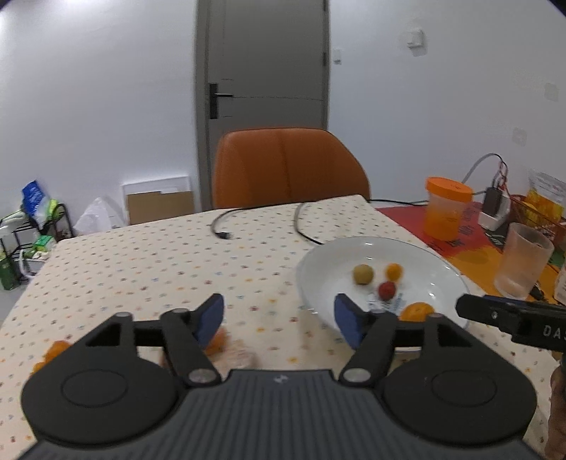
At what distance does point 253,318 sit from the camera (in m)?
0.27

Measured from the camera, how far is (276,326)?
10.38 inches

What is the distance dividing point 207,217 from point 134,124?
1295 millimetres

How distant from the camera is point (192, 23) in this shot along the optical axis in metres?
1.15

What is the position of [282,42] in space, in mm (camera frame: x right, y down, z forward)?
(7, -1254, 1371)

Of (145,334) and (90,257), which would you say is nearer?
(145,334)

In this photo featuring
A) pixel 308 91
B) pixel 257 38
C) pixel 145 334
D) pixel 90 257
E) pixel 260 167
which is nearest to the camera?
pixel 145 334

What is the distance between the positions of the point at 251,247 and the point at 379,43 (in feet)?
4.22

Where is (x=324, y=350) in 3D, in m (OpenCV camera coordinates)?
(0.042, 0.111, 0.236)

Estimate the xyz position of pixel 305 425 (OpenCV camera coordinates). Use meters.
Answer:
(0.005, 0.038, 0.043)

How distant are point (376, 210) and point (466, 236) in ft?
0.71

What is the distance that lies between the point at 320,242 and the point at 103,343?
14.74 inches

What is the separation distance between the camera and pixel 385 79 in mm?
1066

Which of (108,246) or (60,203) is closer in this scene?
(108,246)

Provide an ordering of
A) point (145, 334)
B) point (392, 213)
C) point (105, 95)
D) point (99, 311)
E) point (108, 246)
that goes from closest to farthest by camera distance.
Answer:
point (145, 334), point (99, 311), point (108, 246), point (392, 213), point (105, 95)

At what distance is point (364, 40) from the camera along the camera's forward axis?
110.7 cm

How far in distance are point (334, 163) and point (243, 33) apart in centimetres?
124.5

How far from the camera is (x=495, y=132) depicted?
607 millimetres

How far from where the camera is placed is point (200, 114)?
4.721 feet

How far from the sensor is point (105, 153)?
1.34 metres

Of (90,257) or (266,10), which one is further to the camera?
(266,10)

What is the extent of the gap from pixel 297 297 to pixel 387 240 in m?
0.16

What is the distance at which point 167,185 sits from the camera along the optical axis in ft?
5.07
